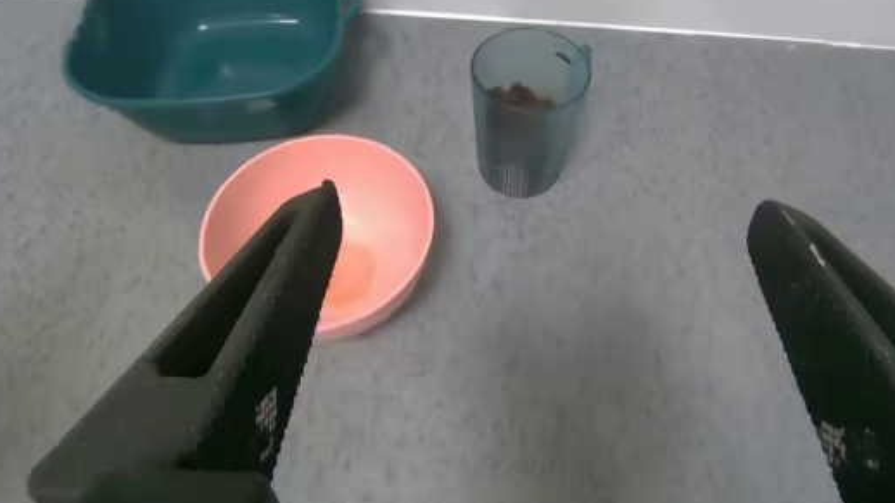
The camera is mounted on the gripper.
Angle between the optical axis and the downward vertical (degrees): 31 degrees
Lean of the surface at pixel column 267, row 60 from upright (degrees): 83 degrees
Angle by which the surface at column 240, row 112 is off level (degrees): 70 degrees
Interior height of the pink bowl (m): 0.064 meters
